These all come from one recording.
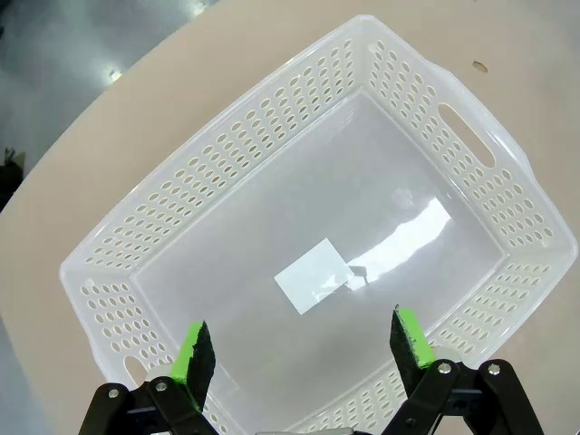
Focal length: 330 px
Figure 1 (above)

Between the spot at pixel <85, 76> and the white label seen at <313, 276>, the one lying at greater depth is the spot at pixel <85, 76>.
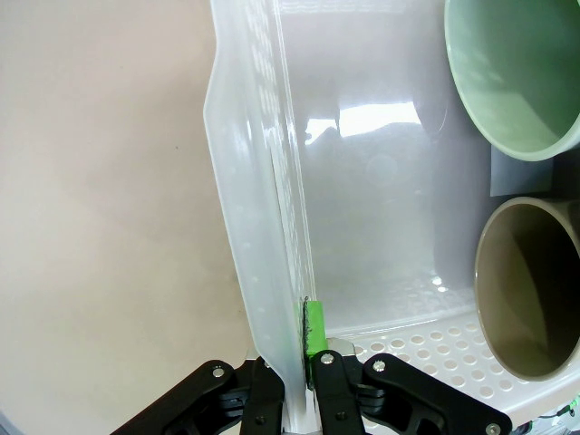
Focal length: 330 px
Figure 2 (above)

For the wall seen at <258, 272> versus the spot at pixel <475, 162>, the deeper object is the spot at pixel <475, 162>.
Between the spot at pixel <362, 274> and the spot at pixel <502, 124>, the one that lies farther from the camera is the spot at pixel <362, 274>.
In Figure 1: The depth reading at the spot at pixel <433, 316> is 224 millimetres.
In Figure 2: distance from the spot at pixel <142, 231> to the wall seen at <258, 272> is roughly 111 millimetres
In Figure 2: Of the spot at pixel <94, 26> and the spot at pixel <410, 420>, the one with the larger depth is the spot at pixel <94, 26>.
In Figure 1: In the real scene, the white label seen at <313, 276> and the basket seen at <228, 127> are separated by 123 millimetres, point to point.
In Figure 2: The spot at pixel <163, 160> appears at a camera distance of 155 millimetres.
